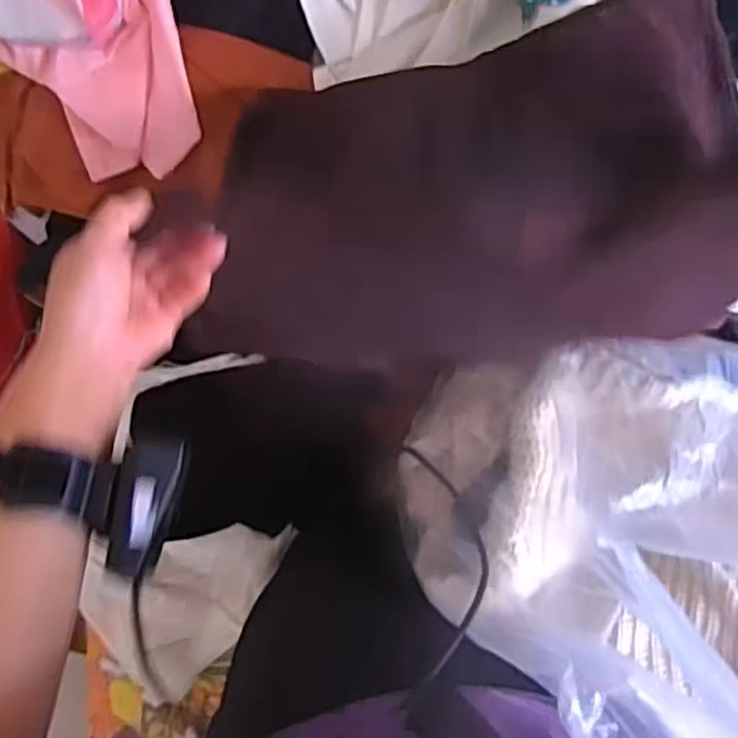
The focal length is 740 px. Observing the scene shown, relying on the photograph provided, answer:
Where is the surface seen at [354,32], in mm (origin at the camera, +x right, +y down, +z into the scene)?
(-12, -275, 574)

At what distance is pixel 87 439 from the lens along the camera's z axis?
383 millimetres

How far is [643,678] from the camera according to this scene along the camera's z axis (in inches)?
17.83

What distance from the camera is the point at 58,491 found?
1.207 ft

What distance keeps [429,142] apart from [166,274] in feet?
0.765

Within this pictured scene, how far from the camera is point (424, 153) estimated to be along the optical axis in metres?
0.564

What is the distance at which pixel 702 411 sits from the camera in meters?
0.516

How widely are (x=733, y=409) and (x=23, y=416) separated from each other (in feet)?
1.498

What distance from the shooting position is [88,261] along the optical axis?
0.402 meters

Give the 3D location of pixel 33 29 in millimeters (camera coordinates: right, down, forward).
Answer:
(-271, -274, 560)

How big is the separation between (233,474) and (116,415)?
1.119 feet

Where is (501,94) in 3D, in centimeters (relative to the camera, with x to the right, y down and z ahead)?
(9.5, -20.0, 51.7)

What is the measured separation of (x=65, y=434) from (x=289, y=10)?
15.30 inches

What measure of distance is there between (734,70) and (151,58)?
1.469 feet

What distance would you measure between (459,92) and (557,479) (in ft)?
0.947

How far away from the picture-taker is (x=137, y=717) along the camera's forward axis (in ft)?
2.887

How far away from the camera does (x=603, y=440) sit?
1.699ft

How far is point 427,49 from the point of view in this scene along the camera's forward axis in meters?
0.542
